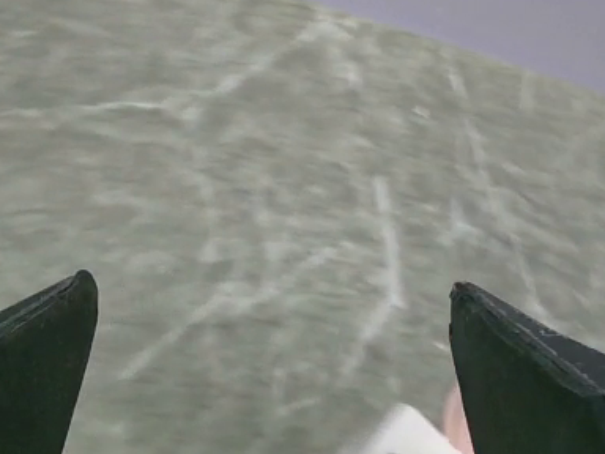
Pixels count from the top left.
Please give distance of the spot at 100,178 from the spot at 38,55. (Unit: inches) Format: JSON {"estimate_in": 4.0}
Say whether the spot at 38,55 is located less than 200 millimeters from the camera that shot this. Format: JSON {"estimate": false}
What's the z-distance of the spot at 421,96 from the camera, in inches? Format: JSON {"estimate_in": 20.0}
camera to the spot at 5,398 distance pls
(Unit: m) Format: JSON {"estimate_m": 0.104}
